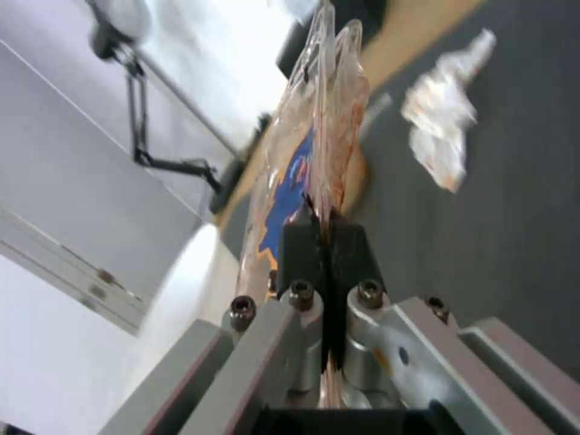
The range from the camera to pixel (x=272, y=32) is 73 cm.
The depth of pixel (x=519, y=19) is 25 cm.
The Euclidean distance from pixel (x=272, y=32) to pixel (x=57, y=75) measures 82 cm.
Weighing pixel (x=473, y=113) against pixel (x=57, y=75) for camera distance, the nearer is pixel (x=473, y=113).
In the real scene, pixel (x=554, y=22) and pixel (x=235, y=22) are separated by 67 cm, point to point.
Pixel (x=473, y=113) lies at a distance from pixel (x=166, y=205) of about 119 cm.
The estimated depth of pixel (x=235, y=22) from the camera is 74 cm.
